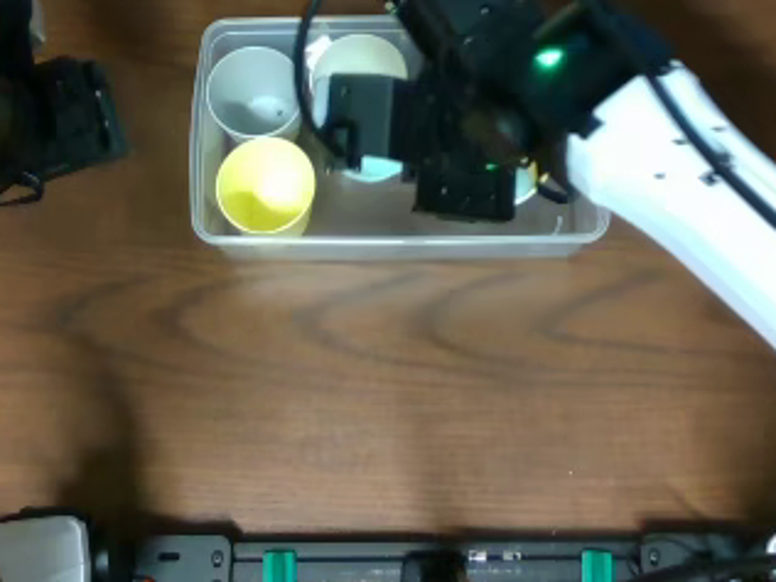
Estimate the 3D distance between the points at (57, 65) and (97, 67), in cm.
3.1
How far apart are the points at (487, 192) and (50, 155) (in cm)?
26.9
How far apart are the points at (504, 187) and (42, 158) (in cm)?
28.5
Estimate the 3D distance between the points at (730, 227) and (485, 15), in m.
0.176
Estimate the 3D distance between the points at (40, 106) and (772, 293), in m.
0.430
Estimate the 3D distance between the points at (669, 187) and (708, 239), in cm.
2.7
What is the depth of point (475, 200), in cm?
69.0
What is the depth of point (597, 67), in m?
0.519
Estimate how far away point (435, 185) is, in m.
0.685
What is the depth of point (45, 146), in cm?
68.2
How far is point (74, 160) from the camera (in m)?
0.684
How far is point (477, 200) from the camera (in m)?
0.691
